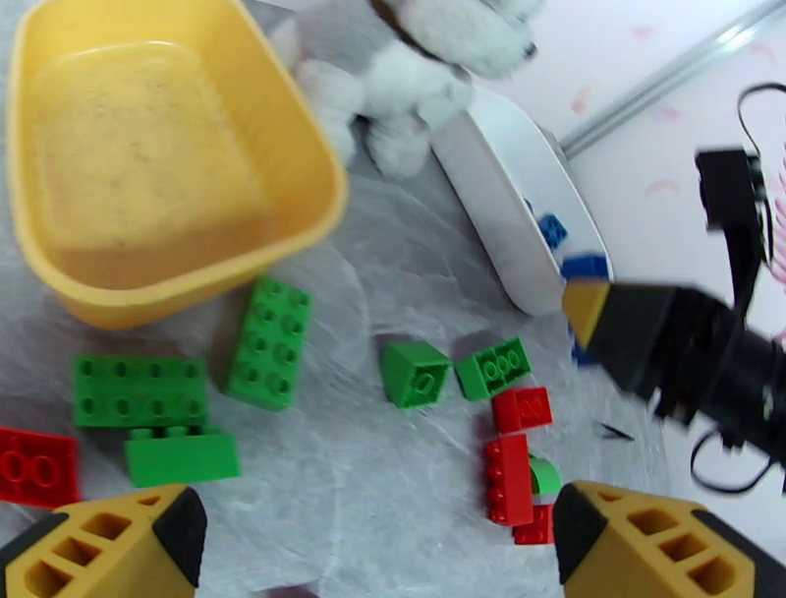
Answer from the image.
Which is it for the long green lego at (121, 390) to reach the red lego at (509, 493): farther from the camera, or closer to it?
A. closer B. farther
B
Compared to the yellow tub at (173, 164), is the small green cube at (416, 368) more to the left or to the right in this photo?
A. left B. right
B
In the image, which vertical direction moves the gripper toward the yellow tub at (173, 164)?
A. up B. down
A
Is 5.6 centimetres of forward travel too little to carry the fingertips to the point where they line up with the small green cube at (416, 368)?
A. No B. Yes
B
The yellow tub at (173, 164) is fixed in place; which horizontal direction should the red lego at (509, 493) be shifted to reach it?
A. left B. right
A
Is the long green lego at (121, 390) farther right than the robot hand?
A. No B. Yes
A
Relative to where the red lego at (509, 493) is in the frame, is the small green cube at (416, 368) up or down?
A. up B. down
A
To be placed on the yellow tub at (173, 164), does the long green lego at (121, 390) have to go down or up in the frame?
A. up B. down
A
